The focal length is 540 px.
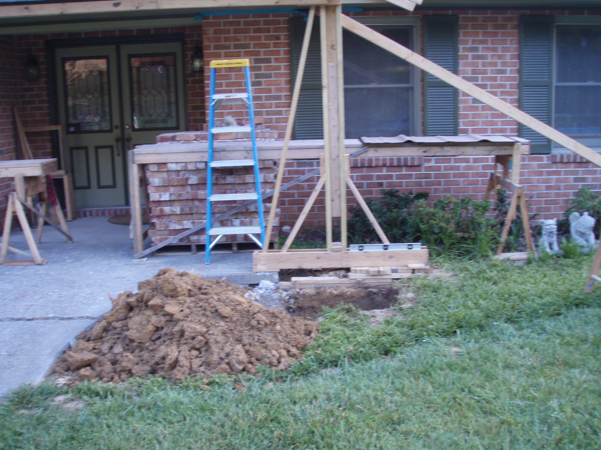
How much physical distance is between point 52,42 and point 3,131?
1524 millimetres

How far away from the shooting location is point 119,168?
26.8 ft

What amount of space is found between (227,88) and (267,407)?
4370 mm

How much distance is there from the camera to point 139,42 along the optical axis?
7859 millimetres

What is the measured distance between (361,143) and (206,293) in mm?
2279

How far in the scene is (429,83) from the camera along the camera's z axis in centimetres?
639

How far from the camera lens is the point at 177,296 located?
3.78 m

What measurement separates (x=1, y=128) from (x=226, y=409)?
6.06 m

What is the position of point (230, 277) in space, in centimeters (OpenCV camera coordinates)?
(-61, 46, 471)

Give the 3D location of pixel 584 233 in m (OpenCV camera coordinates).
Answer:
(2.93, 0.09, 5.56)

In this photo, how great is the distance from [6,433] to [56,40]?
6.64 meters

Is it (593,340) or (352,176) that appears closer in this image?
(593,340)

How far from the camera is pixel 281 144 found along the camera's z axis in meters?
5.34

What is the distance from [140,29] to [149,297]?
5326 mm

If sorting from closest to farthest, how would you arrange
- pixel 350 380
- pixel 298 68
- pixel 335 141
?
1. pixel 350 380
2. pixel 335 141
3. pixel 298 68

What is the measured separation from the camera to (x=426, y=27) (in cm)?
636

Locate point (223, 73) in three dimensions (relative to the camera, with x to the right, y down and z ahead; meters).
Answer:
(-0.90, -1.78, 6.32)

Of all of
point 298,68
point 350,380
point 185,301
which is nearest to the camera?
point 350,380

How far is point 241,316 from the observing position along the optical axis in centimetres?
371

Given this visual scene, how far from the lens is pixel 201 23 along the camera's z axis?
6.58 metres

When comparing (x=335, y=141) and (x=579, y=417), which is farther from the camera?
(x=335, y=141)

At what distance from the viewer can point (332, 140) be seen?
15.3ft
